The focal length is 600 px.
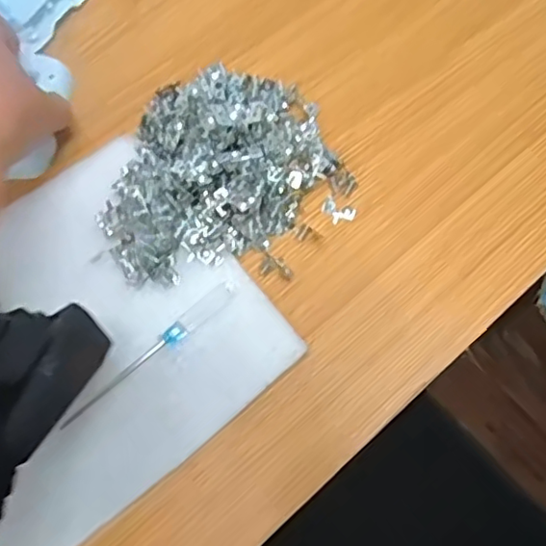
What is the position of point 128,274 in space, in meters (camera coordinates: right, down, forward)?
(-0.084, 0.001, 0.352)

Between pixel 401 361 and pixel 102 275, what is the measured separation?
0.180 meters

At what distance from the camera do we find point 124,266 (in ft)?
1.161

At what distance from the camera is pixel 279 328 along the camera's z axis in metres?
0.342

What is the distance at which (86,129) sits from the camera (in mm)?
418

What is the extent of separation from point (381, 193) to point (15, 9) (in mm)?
274

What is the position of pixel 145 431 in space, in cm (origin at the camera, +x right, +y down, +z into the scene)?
(-6.9, 8.7, 33.2)

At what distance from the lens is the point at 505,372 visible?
2.356ft

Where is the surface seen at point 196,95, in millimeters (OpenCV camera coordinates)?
(-48, -114, 387)

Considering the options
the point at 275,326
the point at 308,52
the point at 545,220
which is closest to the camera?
the point at 275,326

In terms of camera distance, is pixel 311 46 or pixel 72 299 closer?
pixel 72 299

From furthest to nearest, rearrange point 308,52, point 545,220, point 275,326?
1. point 308,52
2. point 545,220
3. point 275,326

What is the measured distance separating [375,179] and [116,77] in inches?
7.96

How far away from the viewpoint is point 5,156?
28.2cm

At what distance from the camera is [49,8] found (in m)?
0.430

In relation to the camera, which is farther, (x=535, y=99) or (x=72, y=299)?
(x=535, y=99)

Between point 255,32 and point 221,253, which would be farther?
point 255,32

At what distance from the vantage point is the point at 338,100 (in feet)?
1.388

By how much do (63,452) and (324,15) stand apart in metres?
0.346

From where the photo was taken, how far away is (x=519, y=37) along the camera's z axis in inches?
17.10

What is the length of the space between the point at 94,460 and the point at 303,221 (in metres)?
0.180

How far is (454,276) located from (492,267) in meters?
0.027

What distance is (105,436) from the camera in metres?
0.326
